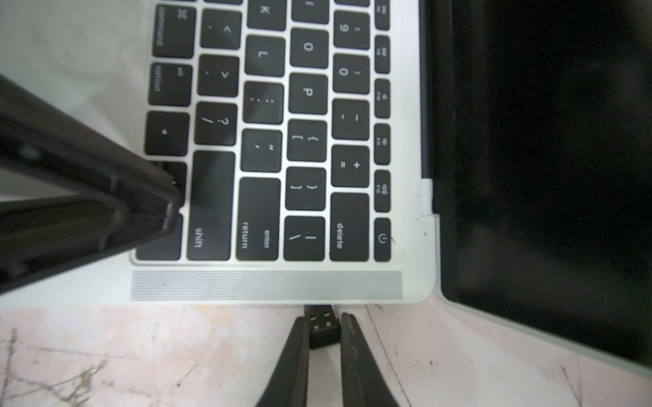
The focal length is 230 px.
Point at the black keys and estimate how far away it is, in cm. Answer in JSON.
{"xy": [259, 211], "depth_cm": 9.0}
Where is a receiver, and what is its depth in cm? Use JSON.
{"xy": [321, 330], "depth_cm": 9.3}
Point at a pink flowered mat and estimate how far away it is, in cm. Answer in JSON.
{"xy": [158, 352], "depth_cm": 9.2}
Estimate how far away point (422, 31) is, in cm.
10.2
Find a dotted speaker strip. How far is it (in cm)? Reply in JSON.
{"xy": [265, 286], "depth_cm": 8.9}
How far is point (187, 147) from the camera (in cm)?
8.9
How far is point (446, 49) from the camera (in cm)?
9.5
